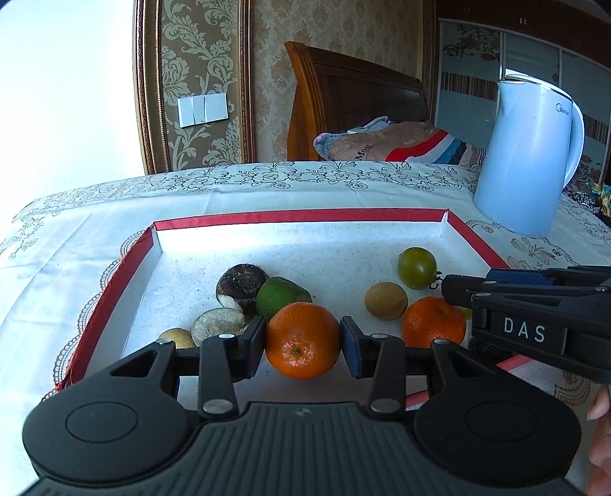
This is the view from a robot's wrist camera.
I want to know how far the orange is from the camera. [millimeters] -> around 128 mm
Looking at the tan longan, how wide is it? [millimeters] -> around 32 mm
Work out whether the tan longan or the red-rimmed white tray is the more distant one. -> the red-rimmed white tray
For this image, determine the depth of the pale blue kettle. [millimeters] -> around 290 mm
Work out how far the red-rimmed white tray @ (298, 216) is from the tan longan @ (386, 300). [millimeters] -> around 125 mm
